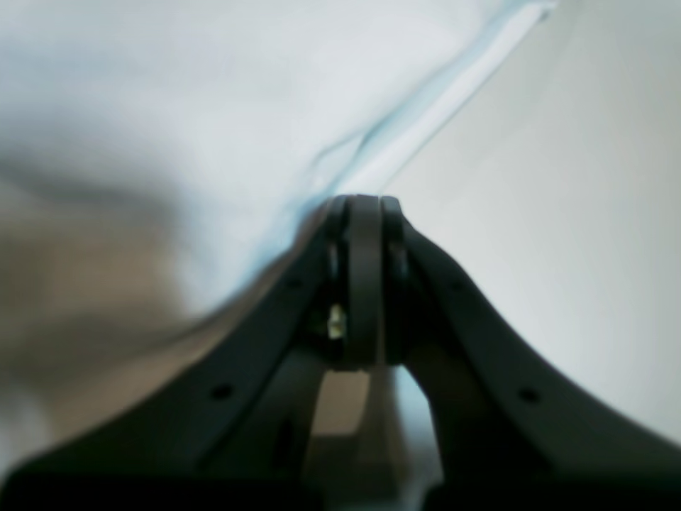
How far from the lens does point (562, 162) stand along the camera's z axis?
12.5cm

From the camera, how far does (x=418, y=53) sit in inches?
5.16

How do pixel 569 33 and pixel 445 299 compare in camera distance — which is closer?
pixel 445 299

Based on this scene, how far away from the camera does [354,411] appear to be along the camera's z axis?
0.361ft

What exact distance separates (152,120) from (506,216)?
11.4 centimetres

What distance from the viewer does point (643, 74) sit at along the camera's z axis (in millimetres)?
133

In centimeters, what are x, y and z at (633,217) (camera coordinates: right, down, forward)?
(10.0, -1.3, 12.4)

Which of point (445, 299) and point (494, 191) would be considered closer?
point (445, 299)

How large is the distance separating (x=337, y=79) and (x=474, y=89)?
1.84 inches

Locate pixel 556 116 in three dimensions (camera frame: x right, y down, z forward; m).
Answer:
(0.075, -0.048, 0.128)

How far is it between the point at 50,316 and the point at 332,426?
83 mm

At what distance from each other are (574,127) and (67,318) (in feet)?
0.552

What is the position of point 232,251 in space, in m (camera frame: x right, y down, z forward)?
(-0.032, -0.001, 0.120)

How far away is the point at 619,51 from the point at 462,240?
96 millimetres

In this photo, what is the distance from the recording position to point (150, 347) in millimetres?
114

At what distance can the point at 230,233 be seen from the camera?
120mm

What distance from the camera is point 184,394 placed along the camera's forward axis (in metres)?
0.059

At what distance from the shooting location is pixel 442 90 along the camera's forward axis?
13.0cm

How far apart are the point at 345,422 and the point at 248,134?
9.2 centimetres

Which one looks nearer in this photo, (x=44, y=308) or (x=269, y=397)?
(x=269, y=397)

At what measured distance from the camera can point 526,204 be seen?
12.2cm
